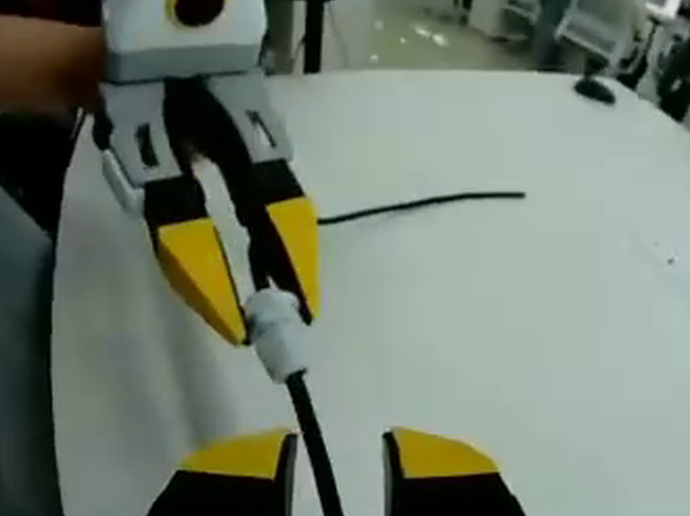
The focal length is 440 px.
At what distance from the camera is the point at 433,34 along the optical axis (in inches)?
131.44

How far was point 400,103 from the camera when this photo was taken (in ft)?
2.00

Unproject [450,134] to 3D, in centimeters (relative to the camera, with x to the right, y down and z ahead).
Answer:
(14.0, -16.0, 55.5)

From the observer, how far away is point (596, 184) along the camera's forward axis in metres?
0.52

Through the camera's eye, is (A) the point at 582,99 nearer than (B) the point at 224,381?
No

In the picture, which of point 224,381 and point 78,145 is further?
point 78,145

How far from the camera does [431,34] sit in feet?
10.93

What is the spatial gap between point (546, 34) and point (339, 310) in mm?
3404

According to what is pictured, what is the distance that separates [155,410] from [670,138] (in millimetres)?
988

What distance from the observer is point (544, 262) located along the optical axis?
0.39 m

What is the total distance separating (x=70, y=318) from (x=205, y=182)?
0.639 ft

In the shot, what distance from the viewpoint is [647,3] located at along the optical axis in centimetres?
211.7

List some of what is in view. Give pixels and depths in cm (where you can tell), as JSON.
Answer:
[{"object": "cable", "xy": [329, 504]}, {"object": "gland", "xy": [274, 322], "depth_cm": 14.9}]

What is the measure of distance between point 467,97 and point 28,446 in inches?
28.21

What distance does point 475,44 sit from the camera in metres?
3.32

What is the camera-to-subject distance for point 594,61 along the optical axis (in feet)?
8.00

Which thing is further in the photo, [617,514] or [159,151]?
[617,514]

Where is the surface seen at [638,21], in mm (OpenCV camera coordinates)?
(1986, -1491, 2148)
